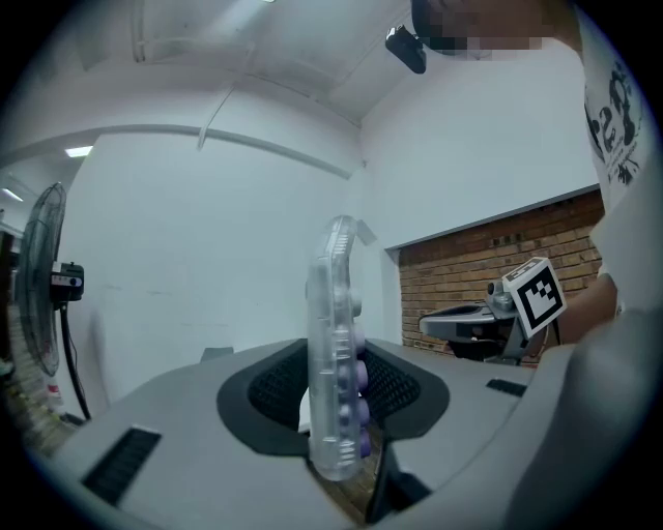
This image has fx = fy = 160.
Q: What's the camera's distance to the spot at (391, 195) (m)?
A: ~1.27 m
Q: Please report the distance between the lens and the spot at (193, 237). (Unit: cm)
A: ~73 cm
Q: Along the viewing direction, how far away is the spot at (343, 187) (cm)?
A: ~141 cm
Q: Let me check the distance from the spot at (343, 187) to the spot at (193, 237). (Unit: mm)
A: ~1278 mm
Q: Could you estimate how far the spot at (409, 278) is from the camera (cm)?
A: ~126 cm
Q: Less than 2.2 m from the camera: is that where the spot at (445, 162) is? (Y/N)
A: Y
